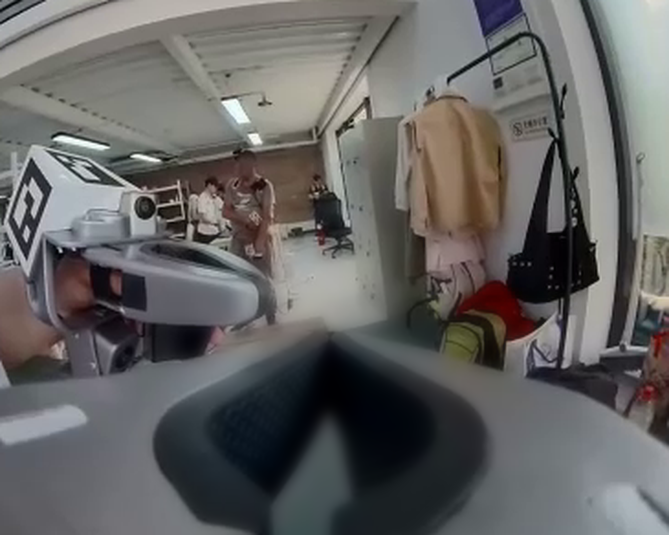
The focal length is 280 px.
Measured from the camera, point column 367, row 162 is 2.21 metres away.
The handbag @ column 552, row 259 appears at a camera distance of 0.88 metres.
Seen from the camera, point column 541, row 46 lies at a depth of 0.63 metres.
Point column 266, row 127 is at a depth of 4.93 metres.
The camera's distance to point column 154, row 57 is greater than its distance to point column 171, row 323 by 1.89 metres.
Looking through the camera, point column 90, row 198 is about 0.15 metres away.
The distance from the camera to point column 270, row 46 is 2.32 metres.
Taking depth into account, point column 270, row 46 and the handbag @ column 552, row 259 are 3.14 metres apart.
